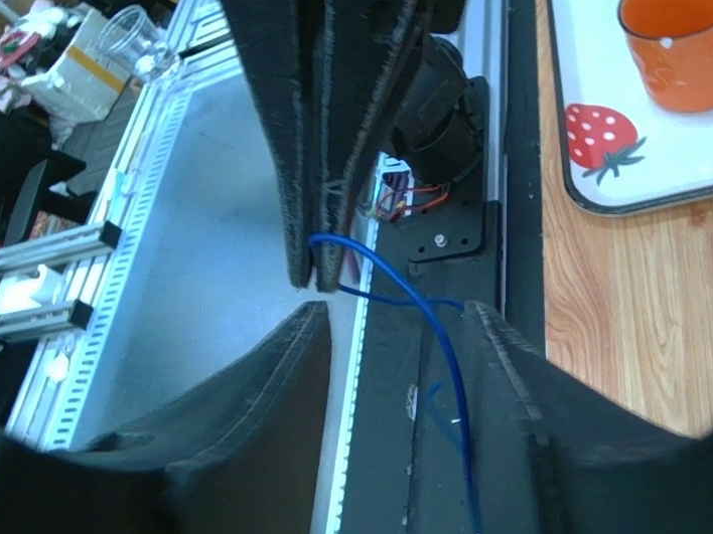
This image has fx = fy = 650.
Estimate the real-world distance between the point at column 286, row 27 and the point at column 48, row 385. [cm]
74.9 cm
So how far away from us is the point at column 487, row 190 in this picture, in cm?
I'd estimate 55.9 cm.
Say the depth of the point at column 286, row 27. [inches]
It's 5.2 in away.
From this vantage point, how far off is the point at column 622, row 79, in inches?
The camera is 21.1 in from the point at column 622, row 79.
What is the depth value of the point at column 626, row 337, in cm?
Depth: 44.0 cm.
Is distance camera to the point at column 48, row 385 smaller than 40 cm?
nope
